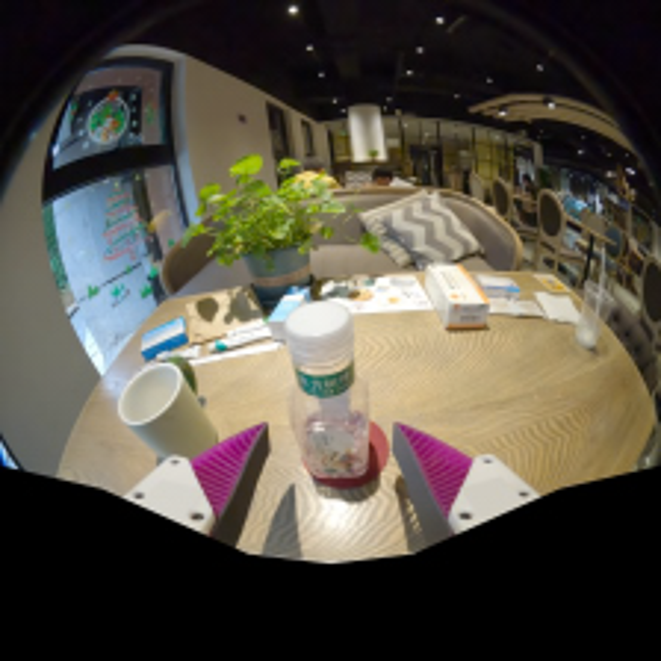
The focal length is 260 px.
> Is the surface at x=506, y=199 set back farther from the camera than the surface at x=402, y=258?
Yep
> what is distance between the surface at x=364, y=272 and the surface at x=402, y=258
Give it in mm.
Roughly 226 mm in a straight line.
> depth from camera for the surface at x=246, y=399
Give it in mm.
Roughly 313 mm.
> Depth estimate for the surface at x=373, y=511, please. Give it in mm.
I'd say 184 mm.
